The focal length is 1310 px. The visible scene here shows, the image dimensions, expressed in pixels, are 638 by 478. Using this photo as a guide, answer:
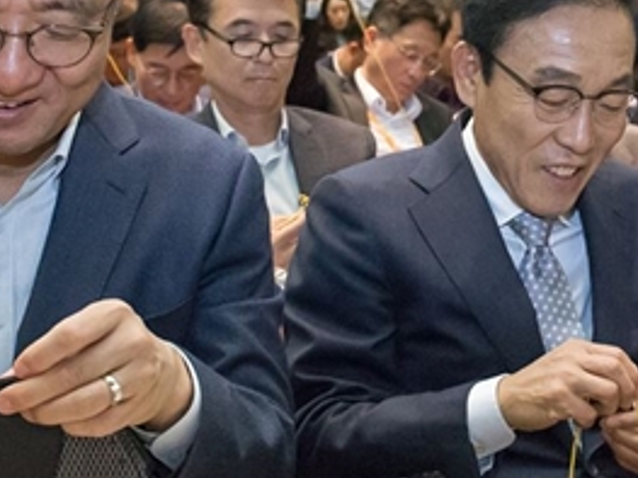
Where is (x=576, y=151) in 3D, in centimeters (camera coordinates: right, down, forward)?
(35, -12, 177)

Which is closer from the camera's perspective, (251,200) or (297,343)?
(251,200)

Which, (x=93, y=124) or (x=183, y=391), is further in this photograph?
(x=93, y=124)

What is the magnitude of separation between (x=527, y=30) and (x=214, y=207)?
1.90 ft

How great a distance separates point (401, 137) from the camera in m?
4.66

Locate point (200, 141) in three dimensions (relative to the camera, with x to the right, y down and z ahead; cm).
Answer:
(-13, -11, 150)

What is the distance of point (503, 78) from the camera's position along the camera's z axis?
181cm

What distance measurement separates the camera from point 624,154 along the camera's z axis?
3487mm

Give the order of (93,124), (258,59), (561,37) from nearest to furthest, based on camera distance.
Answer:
1. (93,124)
2. (561,37)
3. (258,59)

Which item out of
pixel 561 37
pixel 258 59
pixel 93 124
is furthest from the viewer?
pixel 258 59

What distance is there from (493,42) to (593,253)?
34 cm

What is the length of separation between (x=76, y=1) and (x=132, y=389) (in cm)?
42

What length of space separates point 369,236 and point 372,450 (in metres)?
0.29

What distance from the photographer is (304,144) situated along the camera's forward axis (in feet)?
10.9

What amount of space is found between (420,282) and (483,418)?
0.77ft

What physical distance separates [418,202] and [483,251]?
116 millimetres

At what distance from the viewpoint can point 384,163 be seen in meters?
1.90

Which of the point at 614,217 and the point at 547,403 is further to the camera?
the point at 614,217

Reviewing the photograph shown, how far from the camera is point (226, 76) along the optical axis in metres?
3.17

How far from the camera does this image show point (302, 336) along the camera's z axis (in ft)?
6.05

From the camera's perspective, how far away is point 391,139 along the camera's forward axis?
4553 mm

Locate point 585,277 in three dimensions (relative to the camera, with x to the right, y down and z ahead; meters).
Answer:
(0.39, 0.06, 1.90)

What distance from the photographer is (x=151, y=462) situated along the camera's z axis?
4.27 feet
